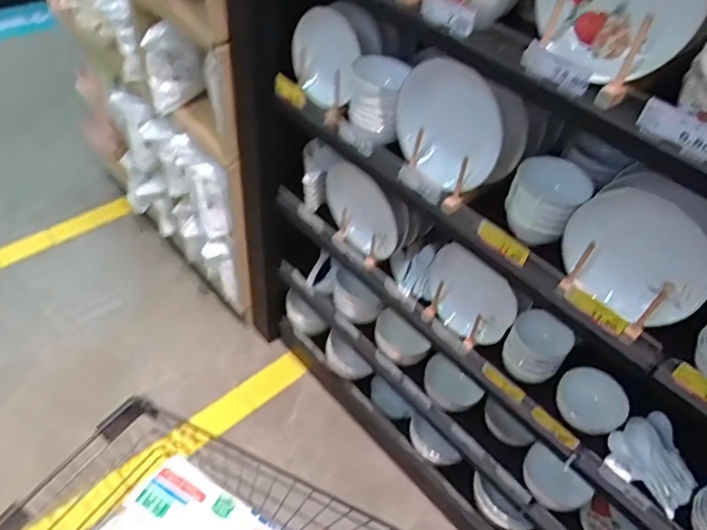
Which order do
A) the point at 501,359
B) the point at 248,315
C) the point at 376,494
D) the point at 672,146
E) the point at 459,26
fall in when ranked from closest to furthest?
the point at 672,146 → the point at 459,26 → the point at 501,359 → the point at 376,494 → the point at 248,315

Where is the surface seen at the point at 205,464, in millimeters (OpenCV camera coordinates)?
(-280, 378, 1028)

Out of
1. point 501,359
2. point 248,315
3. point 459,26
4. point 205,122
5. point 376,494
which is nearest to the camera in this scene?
point 459,26

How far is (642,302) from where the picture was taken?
81.7 centimetres

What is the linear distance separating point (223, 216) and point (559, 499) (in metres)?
1.11

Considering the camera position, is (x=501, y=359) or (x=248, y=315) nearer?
(x=501, y=359)

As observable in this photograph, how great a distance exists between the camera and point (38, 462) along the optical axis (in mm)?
1591

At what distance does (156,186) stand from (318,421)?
985mm

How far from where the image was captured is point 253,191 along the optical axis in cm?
141.9

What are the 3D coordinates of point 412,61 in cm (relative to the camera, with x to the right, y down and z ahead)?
(11.1, -38.6, 102.6)

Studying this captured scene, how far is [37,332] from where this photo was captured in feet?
6.10

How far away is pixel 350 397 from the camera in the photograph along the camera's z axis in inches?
66.64

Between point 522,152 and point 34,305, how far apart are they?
5.982 ft

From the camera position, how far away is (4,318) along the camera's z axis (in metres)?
1.90

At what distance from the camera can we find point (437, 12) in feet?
2.54

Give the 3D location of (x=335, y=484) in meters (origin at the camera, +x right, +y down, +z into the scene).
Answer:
(-0.060, 0.748, 1.849)

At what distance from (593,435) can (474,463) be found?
348 mm

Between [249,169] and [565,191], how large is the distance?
77.1cm

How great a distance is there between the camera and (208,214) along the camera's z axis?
1.59 m

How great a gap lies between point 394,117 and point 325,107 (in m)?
0.22

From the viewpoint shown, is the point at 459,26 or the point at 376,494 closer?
the point at 459,26

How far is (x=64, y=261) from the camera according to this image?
2.13m

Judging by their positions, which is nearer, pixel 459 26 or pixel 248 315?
pixel 459 26
